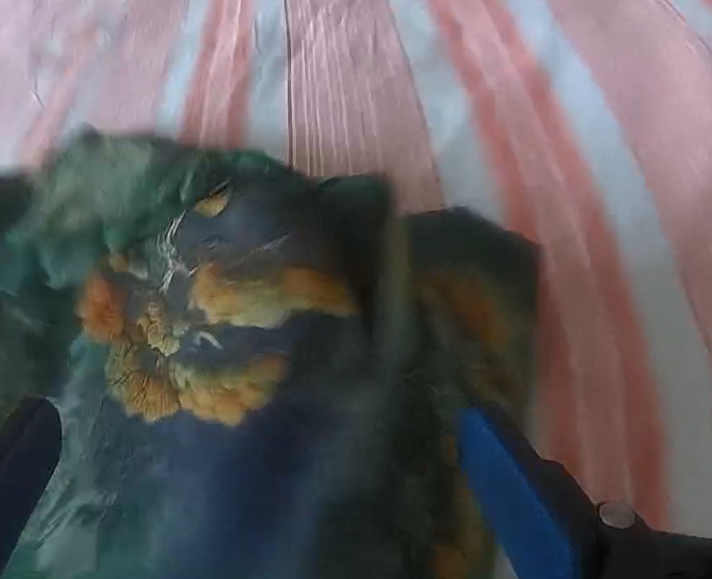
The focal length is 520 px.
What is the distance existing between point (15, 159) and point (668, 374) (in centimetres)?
50.1

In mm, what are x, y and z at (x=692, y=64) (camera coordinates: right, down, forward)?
(214, -128, 254)

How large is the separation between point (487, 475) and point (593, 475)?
0.334ft

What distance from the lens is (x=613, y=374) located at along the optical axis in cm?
19.5

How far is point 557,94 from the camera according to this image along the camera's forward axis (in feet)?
0.894

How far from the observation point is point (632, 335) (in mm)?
200

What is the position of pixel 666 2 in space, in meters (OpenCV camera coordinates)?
(0.228, -0.189, 0.282)

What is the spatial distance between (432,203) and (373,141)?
59mm

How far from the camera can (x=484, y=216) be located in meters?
0.248

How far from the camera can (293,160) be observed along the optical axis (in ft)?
0.981

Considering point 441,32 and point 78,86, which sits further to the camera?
point 78,86

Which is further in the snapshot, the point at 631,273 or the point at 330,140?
the point at 330,140

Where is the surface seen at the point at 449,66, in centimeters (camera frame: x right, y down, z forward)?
(6.2, -13.6, 30.5)

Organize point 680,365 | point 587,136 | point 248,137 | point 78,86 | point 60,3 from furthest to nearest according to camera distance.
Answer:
point 60,3
point 78,86
point 248,137
point 587,136
point 680,365

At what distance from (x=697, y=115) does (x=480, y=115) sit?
0.131 m

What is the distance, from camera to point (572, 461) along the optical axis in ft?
0.602

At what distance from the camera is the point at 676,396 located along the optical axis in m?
0.182

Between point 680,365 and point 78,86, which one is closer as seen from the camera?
point 680,365

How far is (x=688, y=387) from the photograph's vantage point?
0.598 feet

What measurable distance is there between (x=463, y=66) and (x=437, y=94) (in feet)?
0.094

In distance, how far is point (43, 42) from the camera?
51.7 centimetres

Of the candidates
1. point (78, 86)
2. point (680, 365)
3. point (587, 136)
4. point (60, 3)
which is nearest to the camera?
point (680, 365)
